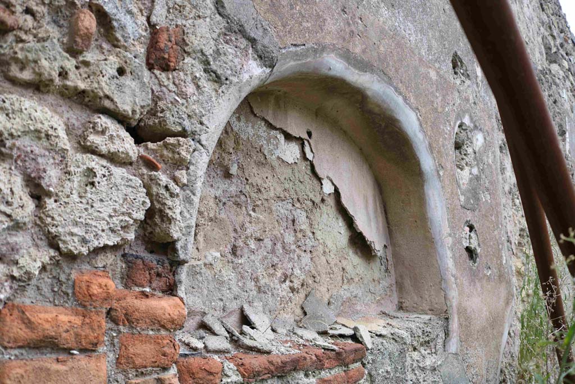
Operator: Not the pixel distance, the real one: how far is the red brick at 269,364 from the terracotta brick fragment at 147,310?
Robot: 0.41 m
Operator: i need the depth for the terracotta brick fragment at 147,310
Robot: 1.49 m
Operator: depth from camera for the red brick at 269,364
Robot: 1.79 m
